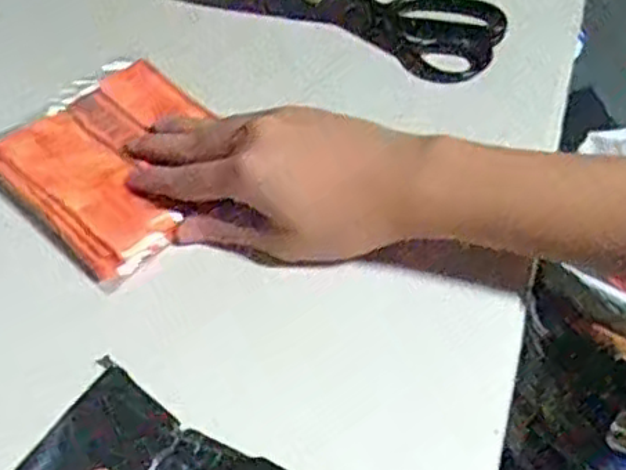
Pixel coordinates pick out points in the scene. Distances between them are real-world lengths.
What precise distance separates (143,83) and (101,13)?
0.345ft

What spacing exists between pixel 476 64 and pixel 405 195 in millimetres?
171

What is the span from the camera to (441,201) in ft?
1.327

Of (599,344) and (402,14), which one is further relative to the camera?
(599,344)

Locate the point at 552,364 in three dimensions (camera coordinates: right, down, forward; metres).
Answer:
(0.237, 0.128, 0.796)

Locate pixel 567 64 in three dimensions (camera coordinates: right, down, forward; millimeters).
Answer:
(173, -116, 547)

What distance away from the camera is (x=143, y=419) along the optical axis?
1.240ft

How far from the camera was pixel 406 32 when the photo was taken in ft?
1.819

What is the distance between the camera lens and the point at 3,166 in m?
0.463

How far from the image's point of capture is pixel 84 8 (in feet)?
1.916

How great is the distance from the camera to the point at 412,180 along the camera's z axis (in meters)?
0.405

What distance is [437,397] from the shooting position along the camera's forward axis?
15.99 inches

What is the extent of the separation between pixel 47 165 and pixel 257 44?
18.1cm

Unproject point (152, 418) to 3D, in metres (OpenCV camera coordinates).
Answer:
(-0.076, 0.087, 0.378)

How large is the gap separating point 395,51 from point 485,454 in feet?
0.935

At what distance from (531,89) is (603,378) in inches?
13.78

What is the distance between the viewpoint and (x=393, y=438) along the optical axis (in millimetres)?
410

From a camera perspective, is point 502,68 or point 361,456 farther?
point 502,68

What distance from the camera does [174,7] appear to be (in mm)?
585

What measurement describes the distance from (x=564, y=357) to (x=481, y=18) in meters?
0.370

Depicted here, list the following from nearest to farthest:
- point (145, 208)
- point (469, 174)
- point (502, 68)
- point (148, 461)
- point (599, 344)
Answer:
point (148, 461), point (469, 174), point (145, 208), point (502, 68), point (599, 344)

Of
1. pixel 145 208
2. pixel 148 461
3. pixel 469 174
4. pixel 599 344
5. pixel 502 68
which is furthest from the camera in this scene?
pixel 599 344

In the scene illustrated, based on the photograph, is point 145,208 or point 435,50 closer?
point 145,208
